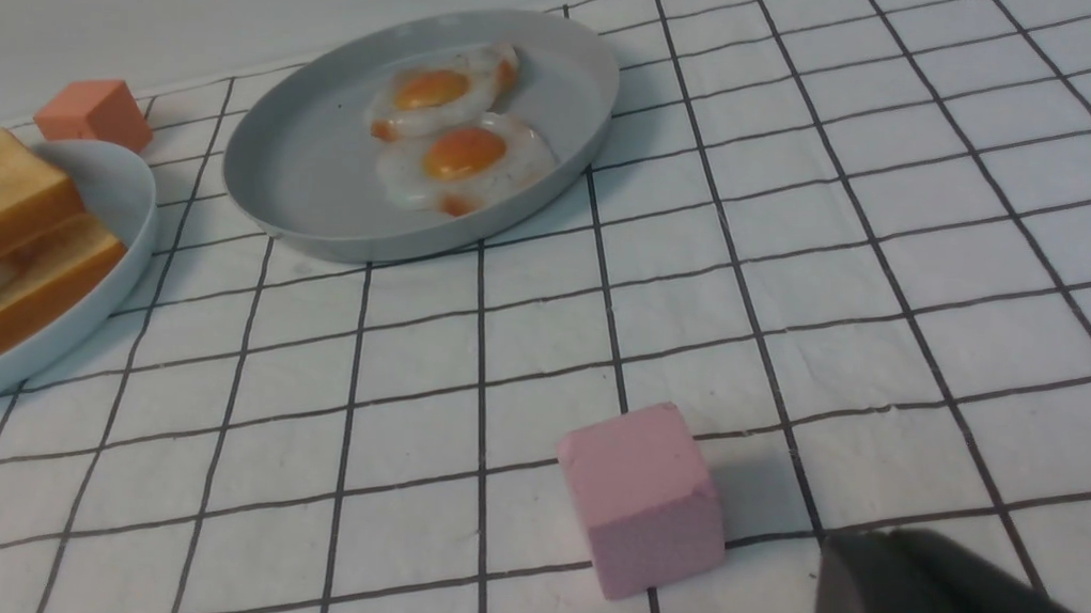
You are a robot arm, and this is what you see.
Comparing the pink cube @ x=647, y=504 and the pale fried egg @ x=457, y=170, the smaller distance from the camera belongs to the pink cube.
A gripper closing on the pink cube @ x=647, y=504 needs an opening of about 1.4 inches.
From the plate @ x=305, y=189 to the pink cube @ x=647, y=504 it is 10.6 inches.
